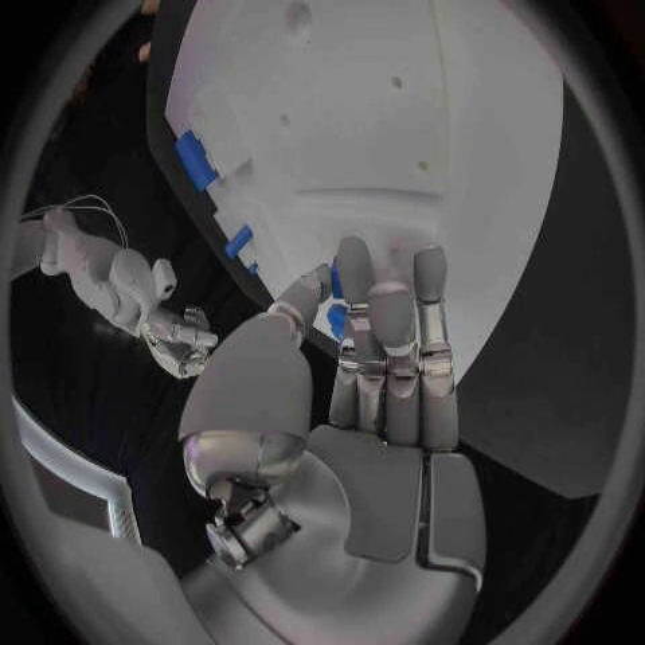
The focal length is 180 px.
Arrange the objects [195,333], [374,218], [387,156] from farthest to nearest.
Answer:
[195,333] → [374,218] → [387,156]

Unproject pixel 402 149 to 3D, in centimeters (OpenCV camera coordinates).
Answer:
(3.8, -7.0, 7.1)

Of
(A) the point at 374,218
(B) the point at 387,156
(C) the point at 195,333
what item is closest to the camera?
(B) the point at 387,156

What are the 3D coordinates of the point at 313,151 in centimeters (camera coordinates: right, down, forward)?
(-0.8, -8.7, 9.6)

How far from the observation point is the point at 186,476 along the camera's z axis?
672 millimetres

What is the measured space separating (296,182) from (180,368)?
31.0 centimetres

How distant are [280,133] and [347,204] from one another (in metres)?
0.063

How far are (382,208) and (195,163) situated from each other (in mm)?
192

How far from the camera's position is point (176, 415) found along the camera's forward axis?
870mm

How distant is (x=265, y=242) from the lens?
200 millimetres

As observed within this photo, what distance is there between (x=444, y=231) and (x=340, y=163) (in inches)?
2.70

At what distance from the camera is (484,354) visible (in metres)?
0.126

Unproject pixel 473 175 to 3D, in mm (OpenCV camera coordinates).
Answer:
(74, -60, 62)

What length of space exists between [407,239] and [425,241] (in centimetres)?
1.1

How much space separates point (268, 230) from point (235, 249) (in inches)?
1.70

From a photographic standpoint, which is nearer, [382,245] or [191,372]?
[382,245]

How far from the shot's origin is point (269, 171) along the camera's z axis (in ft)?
0.410

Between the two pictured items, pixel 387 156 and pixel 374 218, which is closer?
pixel 387 156

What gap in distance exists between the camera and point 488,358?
0.126 m

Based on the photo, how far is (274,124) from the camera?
93 millimetres

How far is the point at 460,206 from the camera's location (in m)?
0.076

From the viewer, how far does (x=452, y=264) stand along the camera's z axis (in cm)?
10.0
